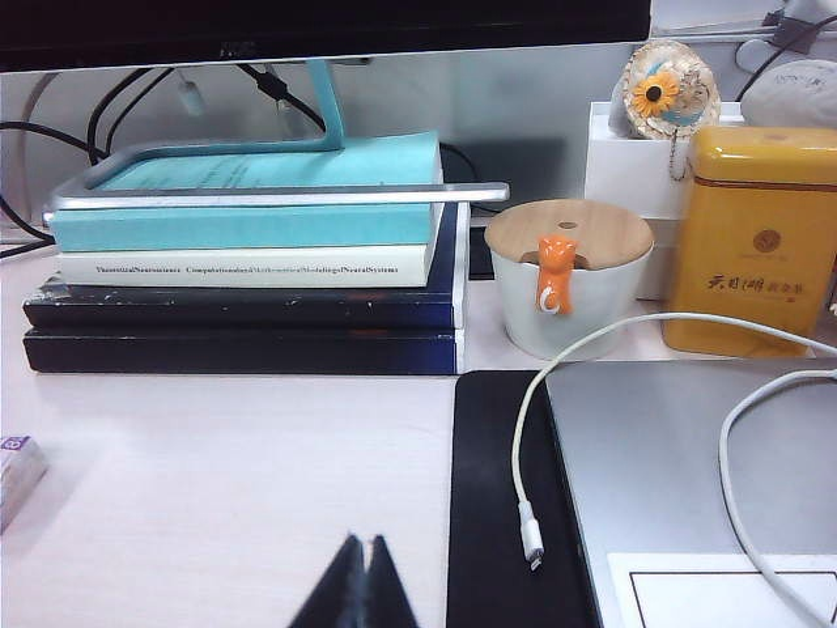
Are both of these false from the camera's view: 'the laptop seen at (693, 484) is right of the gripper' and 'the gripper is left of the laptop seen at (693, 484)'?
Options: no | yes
no
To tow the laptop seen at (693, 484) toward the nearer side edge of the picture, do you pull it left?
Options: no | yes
no
